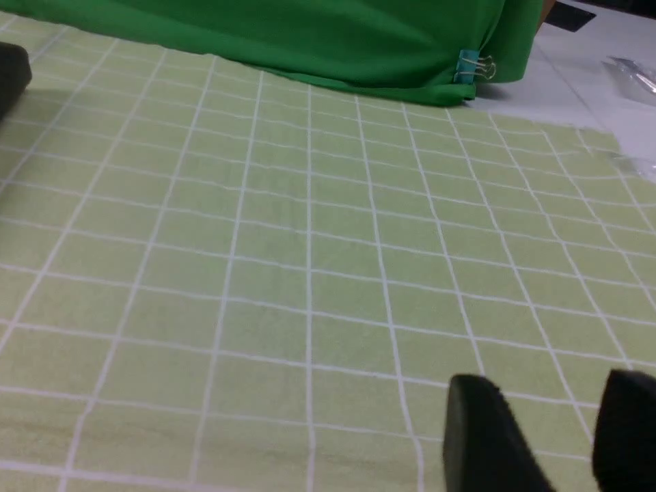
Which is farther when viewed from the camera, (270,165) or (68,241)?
(270,165)

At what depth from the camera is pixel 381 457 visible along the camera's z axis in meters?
0.27

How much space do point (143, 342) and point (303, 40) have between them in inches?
16.20

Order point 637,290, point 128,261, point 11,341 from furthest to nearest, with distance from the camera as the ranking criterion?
1. point 637,290
2. point 128,261
3. point 11,341

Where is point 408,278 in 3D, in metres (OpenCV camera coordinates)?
(0.050, 0.020, 0.386)

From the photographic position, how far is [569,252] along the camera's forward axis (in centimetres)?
45.6

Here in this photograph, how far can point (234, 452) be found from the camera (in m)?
0.26

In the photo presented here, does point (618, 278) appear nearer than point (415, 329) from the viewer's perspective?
No

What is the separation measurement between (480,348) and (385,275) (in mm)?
73

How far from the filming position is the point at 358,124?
1.859 ft

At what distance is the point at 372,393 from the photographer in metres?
0.30

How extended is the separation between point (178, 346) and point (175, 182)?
0.507ft

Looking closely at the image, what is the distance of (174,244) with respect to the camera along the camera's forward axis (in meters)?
0.37

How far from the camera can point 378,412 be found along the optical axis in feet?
0.96

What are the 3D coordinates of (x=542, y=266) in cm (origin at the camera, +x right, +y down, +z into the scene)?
(14.9, 1.5, 43.2)

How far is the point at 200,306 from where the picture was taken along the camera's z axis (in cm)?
32.8

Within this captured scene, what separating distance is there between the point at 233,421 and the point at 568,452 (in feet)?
0.52

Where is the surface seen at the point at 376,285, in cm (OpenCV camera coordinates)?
(2.9, 2.4, 37.4)

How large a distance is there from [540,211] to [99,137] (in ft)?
1.12

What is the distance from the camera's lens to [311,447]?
269 mm

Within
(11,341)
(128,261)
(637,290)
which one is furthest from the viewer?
(637,290)

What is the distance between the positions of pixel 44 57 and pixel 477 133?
0.40 m
